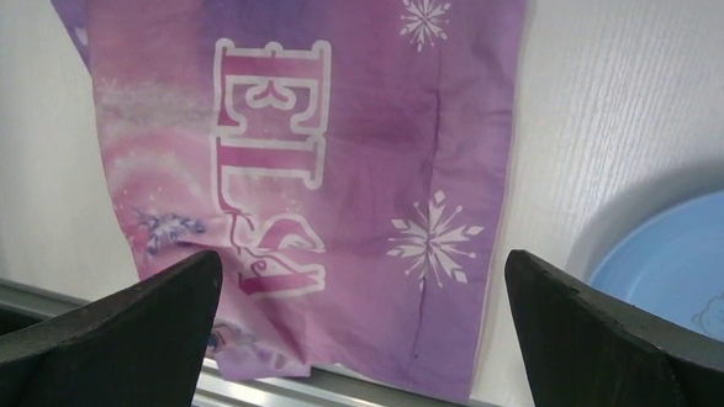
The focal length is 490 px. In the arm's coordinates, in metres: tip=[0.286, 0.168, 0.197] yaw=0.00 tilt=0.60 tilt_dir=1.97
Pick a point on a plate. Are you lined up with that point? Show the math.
Plate: pixel (692, 265)
Where the gripper would land if it went straight down: (434, 136)
Gap right in the picture ≈ 0.166 m
Gap up in the picture ≈ -0.072 m
Picture right, in the arm's axes = (cos(yaw), sin(yaw)) = (cos(0.00), sin(0.00)) = (1.000, 0.000)
Picture up, in the arm's axes = (-sin(yaw), cos(yaw)) = (0.000, 1.000)
Move = gap right × picture right + gap up × picture up = 0.166 × (1.000, 0.000) + (-0.072) × (0.000, 1.000) = (0.166, -0.072) m
Goal = tip + move = (0.286, 0.168) + (0.166, -0.072) = (0.452, 0.096) m
Distance to move = √(0.166² + (-0.072)²) = 0.181 m
Lined up (within 0.02 m)? 0.181 ≥ 0.02, so no
